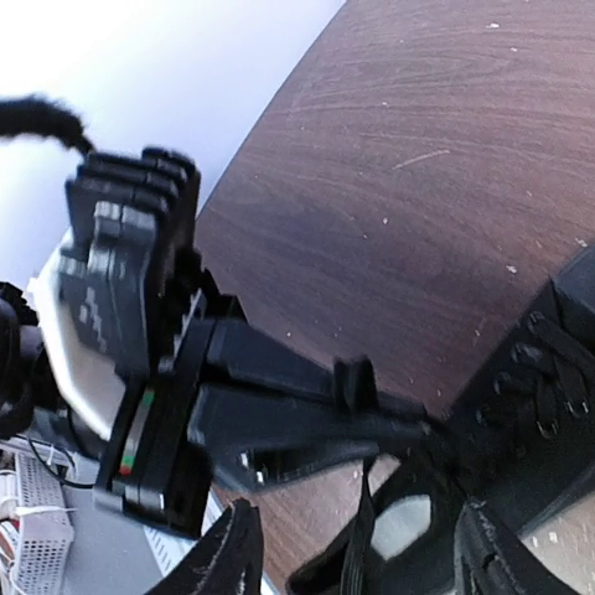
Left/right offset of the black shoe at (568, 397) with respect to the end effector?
right by 9.1 cm
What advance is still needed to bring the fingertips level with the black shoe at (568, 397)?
6.6 cm
